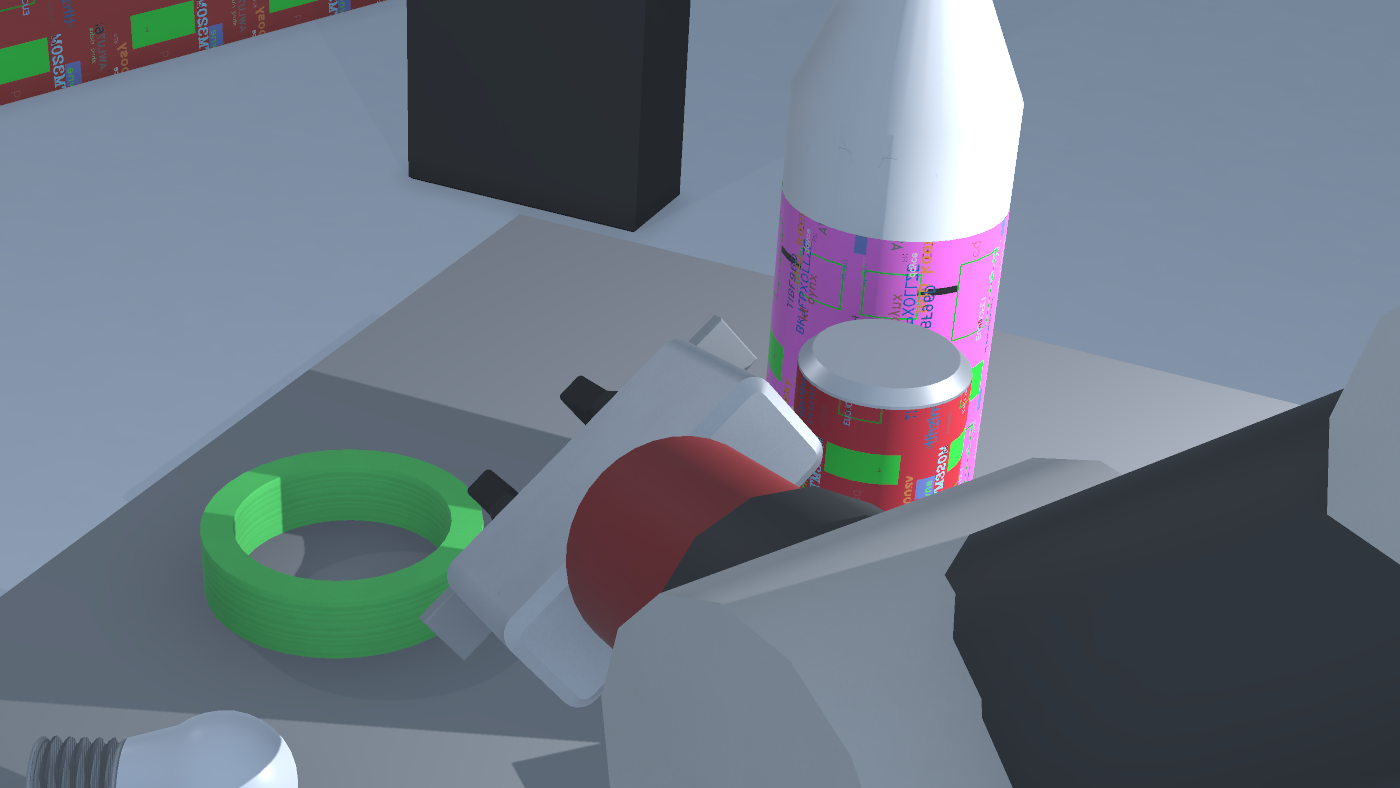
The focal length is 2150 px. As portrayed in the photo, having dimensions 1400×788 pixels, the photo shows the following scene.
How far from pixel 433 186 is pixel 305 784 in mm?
2378

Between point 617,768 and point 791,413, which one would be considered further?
point 791,413

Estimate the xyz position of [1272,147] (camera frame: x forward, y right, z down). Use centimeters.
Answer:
(330.5, 88.0, -37.9)

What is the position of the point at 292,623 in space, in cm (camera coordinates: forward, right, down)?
(71.9, -13.6, 7.7)

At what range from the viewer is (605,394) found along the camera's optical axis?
0.663 meters

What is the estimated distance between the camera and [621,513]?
1.785 ft

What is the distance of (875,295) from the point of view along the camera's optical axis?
0.694m

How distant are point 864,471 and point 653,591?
5.68 inches

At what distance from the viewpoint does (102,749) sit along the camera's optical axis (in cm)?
62.6

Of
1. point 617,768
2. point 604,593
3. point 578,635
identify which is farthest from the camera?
point 578,635

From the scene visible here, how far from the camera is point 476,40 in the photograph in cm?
286.9

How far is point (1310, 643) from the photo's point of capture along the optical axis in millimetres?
362

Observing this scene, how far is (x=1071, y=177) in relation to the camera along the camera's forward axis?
3155mm

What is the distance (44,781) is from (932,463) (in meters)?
0.274

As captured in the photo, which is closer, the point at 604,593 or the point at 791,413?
the point at 604,593

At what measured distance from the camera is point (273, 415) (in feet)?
2.839

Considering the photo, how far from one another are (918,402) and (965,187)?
0.086 metres

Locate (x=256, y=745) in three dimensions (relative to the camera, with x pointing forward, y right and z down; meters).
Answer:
(0.620, -0.128, 0.101)

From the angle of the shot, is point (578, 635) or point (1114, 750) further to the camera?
point (578, 635)

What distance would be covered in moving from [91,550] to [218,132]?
2436mm

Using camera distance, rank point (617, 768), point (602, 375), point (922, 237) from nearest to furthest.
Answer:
point (617, 768), point (922, 237), point (602, 375)

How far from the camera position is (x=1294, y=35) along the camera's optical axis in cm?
378.0

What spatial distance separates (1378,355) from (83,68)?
3.126m
